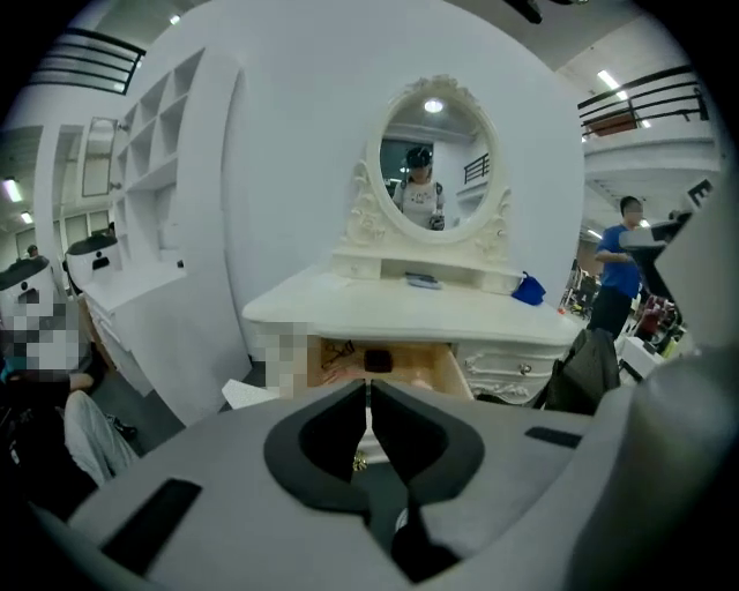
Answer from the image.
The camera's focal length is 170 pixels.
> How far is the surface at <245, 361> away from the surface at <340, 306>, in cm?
106.4 centimetres
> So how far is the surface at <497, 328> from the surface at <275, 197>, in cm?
91.0 centimetres
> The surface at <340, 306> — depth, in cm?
40.0 centimetres
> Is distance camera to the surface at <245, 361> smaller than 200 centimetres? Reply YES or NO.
YES
